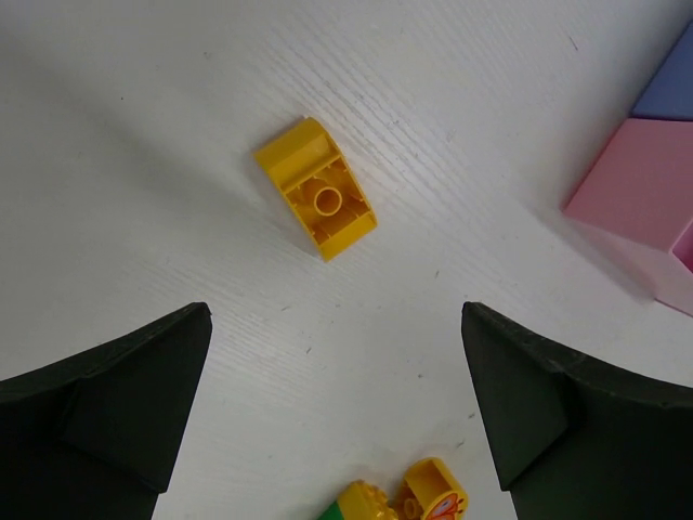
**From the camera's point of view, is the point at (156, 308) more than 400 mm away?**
no

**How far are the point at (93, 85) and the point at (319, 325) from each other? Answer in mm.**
151 mm

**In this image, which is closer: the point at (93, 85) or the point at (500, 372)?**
the point at (500, 372)

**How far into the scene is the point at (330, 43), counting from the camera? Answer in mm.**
184 mm

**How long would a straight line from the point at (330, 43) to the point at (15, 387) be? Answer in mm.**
169 mm

